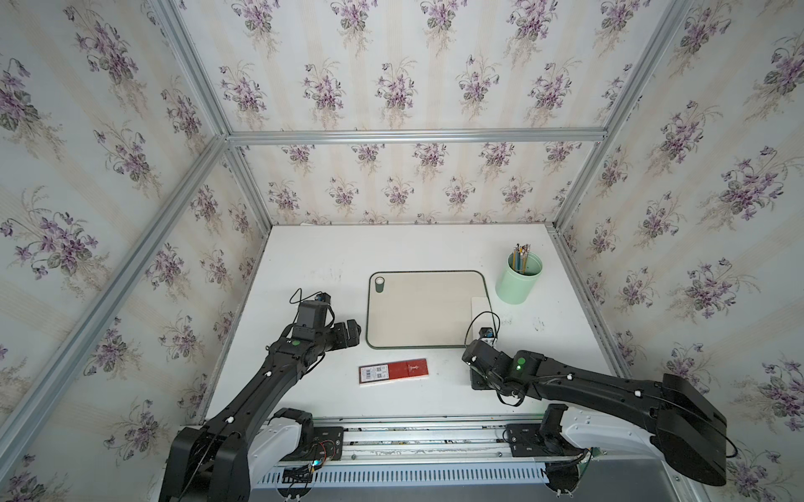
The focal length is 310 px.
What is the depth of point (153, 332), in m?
0.713
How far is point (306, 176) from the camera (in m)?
1.113
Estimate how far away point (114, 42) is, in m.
0.611
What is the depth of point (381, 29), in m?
0.783
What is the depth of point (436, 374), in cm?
85.9
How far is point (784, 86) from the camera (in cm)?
56.8
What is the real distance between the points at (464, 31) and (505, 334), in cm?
84.7
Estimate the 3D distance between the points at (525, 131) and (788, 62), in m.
0.522
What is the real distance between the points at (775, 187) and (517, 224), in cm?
72.2
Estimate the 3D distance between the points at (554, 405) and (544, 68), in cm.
87.4
